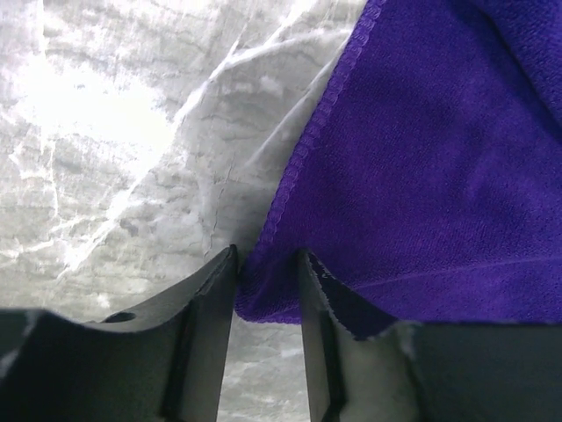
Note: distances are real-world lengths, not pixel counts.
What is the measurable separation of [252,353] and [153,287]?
6.6 centimetres

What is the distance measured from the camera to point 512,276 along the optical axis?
6.74 inches

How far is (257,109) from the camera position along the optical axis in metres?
0.126

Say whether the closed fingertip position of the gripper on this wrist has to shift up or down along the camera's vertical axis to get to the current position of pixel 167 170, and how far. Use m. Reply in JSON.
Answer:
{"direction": "up", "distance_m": 0.034}

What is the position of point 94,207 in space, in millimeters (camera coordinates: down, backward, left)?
(-2, -133, 72)

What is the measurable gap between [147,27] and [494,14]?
0.117 metres

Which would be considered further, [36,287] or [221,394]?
[221,394]

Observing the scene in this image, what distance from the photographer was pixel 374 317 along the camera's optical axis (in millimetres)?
76

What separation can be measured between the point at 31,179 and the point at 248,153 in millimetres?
81

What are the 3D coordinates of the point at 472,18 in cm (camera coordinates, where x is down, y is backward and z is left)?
(-6.8, -11.9, -6.7)

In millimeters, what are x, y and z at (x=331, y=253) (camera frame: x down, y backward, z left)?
(18, -151, -23)

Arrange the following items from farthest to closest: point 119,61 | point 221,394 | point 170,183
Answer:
1. point 221,394
2. point 170,183
3. point 119,61

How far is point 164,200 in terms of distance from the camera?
0.447ft

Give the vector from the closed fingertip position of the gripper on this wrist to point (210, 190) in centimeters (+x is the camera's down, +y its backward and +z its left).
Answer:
(-2.7, 1.2, 2.2)

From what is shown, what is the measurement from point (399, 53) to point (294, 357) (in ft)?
0.511

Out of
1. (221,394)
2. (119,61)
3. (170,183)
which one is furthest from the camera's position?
(221,394)

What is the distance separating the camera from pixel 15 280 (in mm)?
143

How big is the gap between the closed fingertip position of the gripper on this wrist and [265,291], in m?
0.017

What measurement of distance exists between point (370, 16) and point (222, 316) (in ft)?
0.377

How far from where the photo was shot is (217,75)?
11.8cm

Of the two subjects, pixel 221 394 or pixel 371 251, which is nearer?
pixel 371 251

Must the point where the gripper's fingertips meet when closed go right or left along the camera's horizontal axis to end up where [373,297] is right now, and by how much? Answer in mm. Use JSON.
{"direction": "right", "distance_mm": 51}

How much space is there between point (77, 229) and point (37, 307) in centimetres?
4.6

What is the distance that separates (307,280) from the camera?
11.0 centimetres

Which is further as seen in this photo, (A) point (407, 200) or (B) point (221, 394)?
(B) point (221, 394)

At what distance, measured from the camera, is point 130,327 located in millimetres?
61

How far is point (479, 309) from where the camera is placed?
0.590 feet
